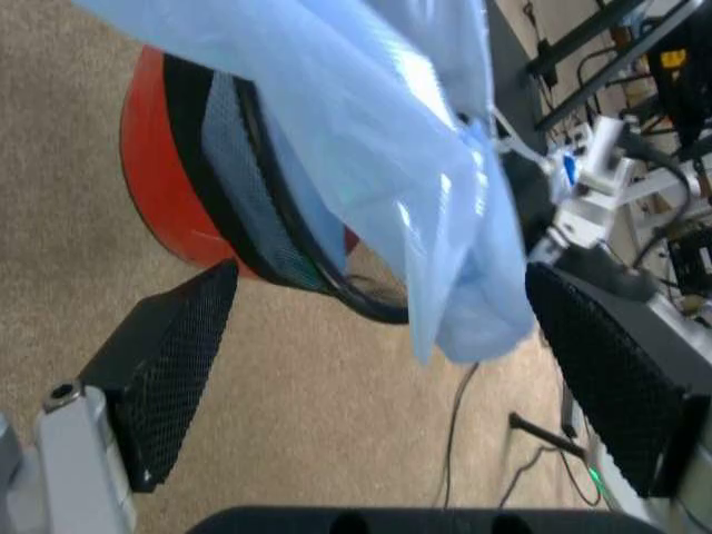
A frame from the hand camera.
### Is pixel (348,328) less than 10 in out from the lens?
no

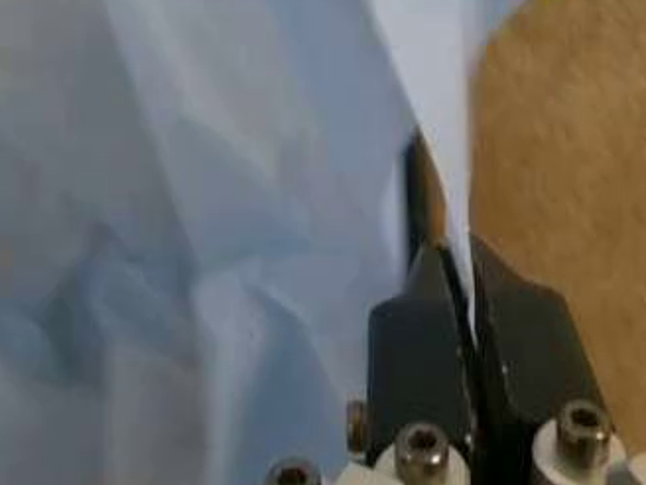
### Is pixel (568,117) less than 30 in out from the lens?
yes

